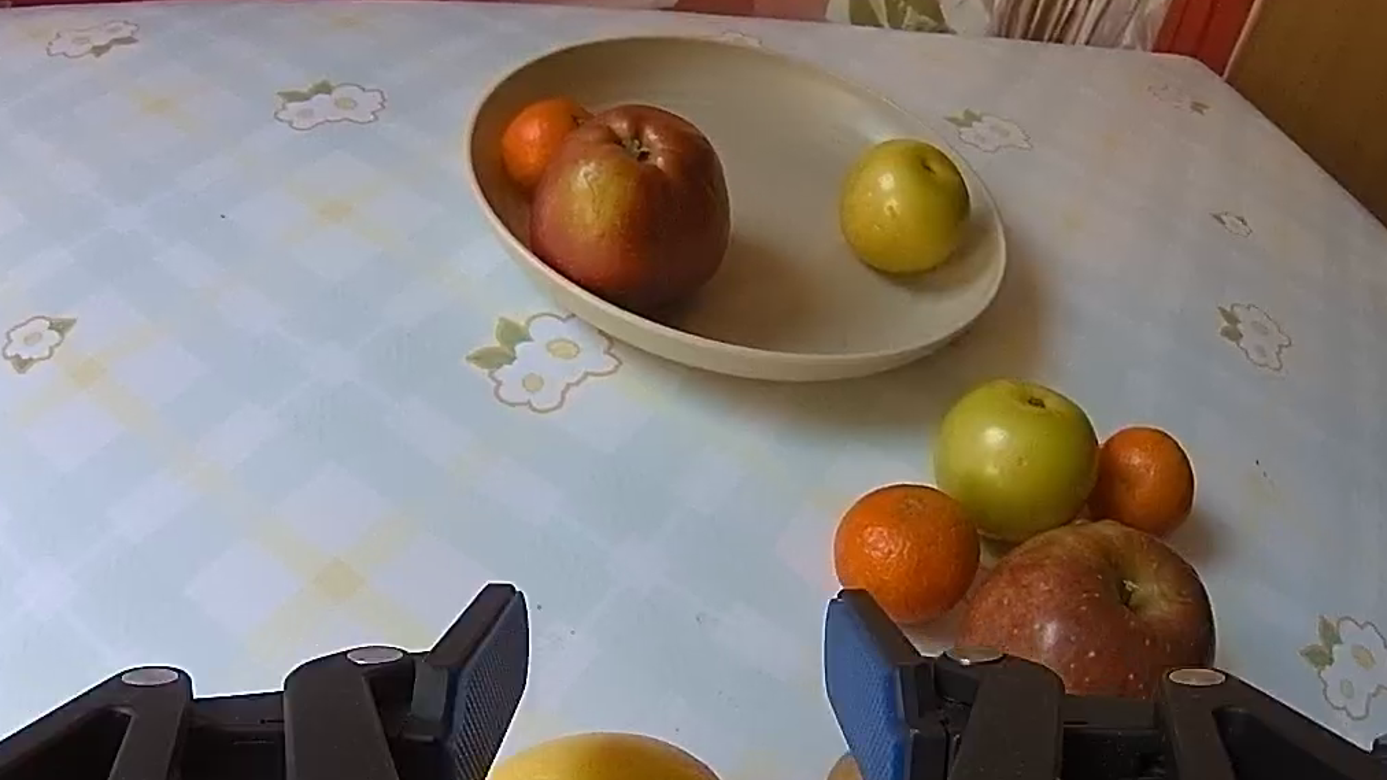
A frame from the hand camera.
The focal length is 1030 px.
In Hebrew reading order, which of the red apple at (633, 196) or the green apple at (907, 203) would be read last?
the red apple

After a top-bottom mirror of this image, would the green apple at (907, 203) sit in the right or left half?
right

